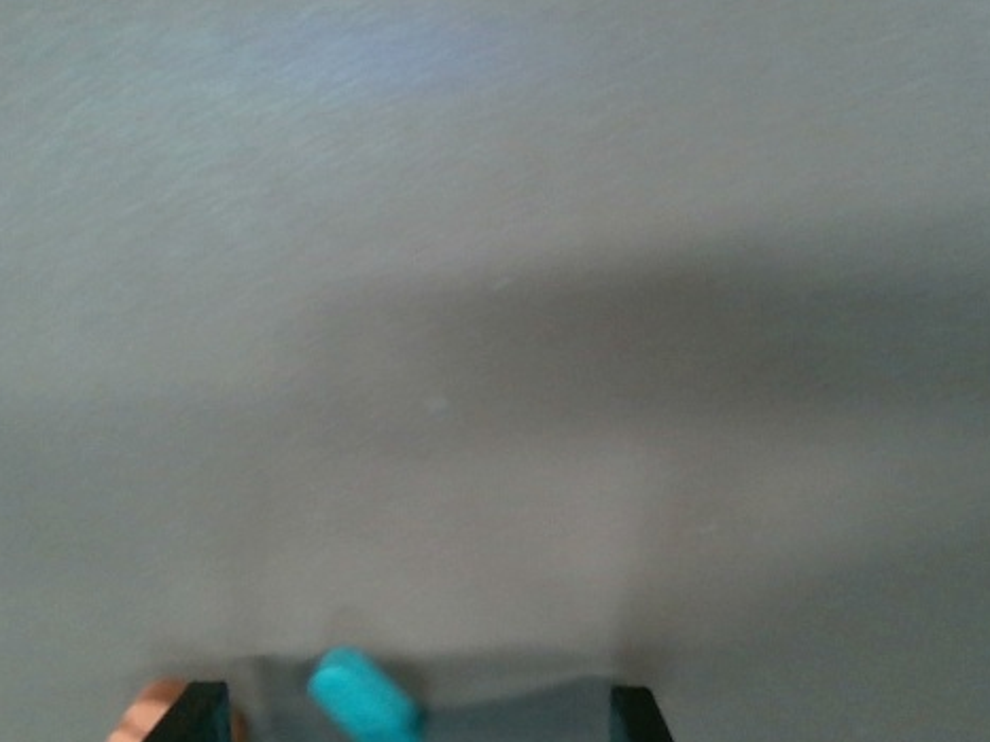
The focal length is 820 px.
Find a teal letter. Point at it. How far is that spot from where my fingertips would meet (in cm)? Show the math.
Where the fingertips would meet: at (426, 719), depth ≈ 16.4 cm
Teal letter: at (367, 717), depth ≈ 15.2 cm
Ahead = object depth − fingertip depth = 15.2 − 16.4 = -1.2 cm
Right of the fingertips ≈ -1.0 cm
Down from the fingertips ≈ -0.5 cm
Distance = √(ahead² + right² + down²) = √((-1.2)² + (-1.0)² + (-0.5)²) = 1.6 cm
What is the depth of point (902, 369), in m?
0.136
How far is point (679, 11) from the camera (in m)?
0.126
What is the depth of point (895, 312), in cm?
13.4
